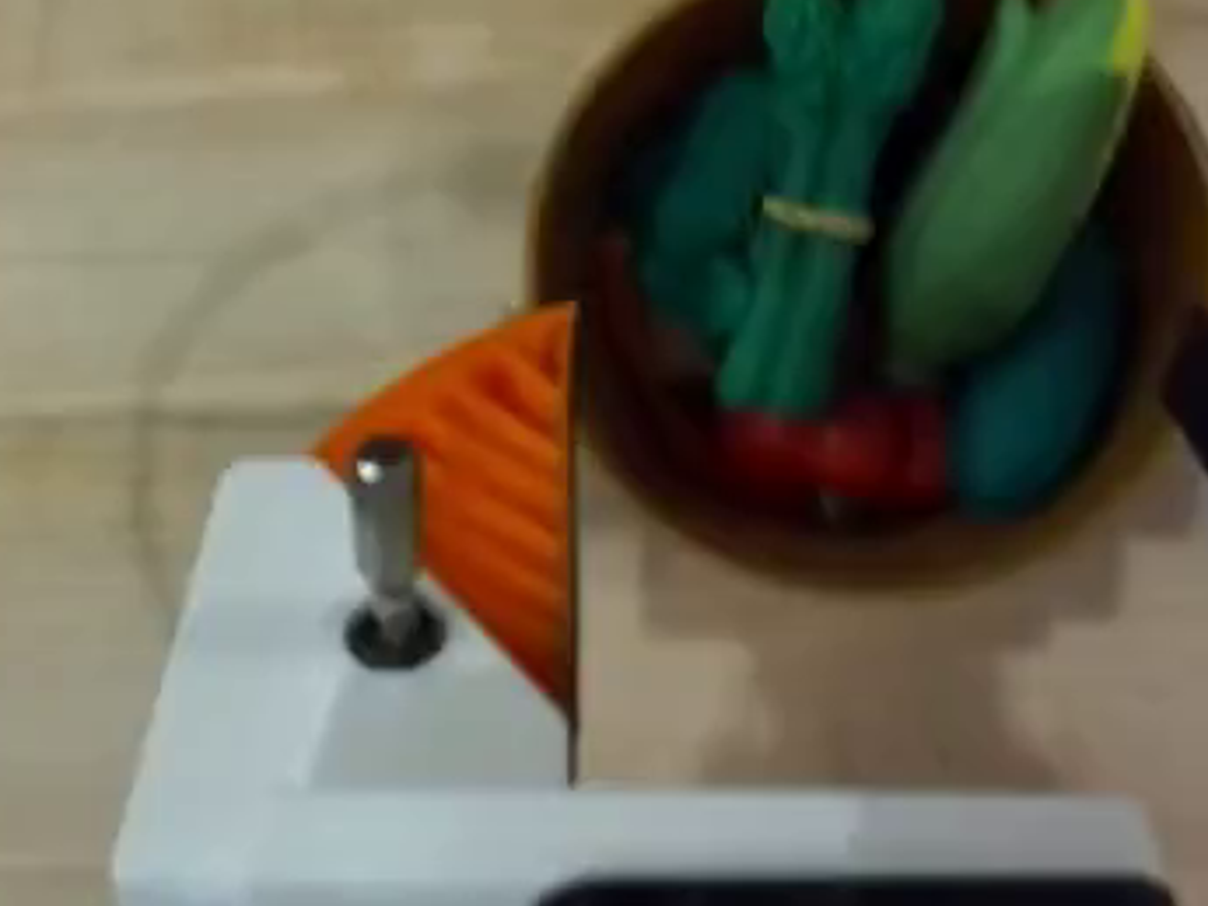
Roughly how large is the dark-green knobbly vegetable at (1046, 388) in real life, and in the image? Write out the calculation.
True size ≈ 6.0 cm
Edge pixels: (958, 496), (1123, 297)
Size in the image = √((1123 − 958)² + (496 − 297)²) = 259 px
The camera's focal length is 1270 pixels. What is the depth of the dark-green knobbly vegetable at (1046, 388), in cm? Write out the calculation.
Depth = focal length × true size / size in the image = 1270 × 6.0 / 259 = 29.4 cm
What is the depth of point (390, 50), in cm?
38.5
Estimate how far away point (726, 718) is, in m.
0.350
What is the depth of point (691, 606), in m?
0.355
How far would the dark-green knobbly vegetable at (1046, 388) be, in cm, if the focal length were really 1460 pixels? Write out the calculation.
Depth = focal length × true size / size in the image = 1460 × 6.0 / 259 = 33.8 cm
